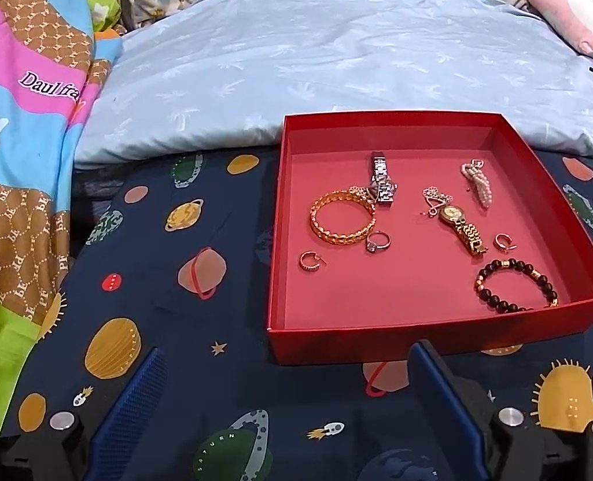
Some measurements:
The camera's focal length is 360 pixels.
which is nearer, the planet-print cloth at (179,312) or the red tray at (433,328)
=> red tray
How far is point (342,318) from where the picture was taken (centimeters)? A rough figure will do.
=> 25
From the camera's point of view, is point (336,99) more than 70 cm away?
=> No.
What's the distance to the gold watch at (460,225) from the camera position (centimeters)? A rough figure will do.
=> 29
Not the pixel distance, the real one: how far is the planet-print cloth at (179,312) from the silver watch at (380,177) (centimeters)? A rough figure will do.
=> 22
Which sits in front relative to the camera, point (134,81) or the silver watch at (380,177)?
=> silver watch at (380,177)
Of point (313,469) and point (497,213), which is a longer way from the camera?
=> point (497,213)
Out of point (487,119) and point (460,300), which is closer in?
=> point (460,300)
